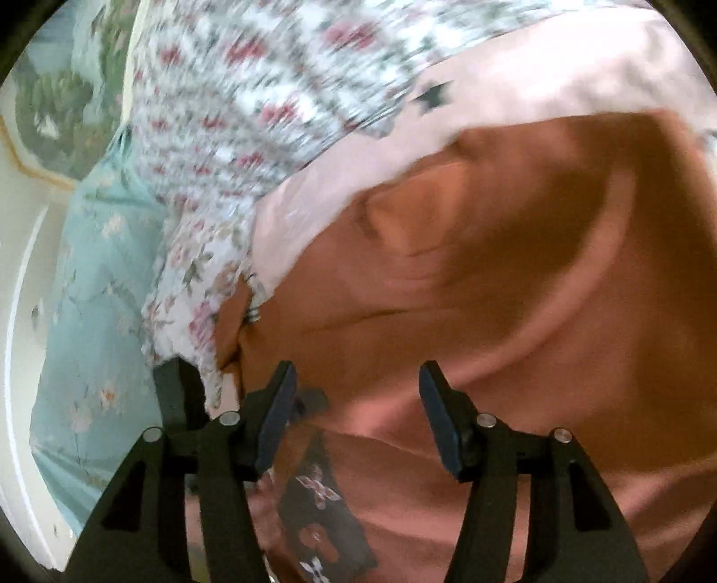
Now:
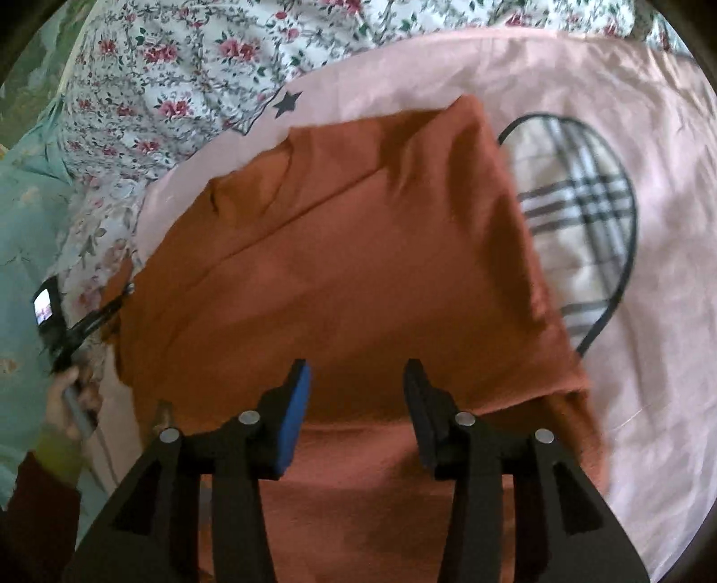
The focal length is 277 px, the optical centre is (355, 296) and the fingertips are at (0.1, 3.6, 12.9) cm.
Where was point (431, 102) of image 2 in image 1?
[619, 104]
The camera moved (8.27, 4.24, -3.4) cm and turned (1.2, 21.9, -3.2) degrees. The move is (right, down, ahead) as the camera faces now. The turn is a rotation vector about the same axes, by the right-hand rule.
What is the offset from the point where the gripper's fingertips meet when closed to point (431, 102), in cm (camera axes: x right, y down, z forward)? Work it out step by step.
In image 1: (619, 104)
Lens distortion: too large to triangulate
Depth ≈ 19.5 cm
Right of the camera ≈ 6.8 cm
Down from the camera ≈ -17.2 cm
From the fingertips = (right, down, depth) - fingertips = (6.8, -17.2, 19.5) - (0.1, 3.6, 12.9) = (6.7, -20.8, 6.6) cm
Between the fingers? no
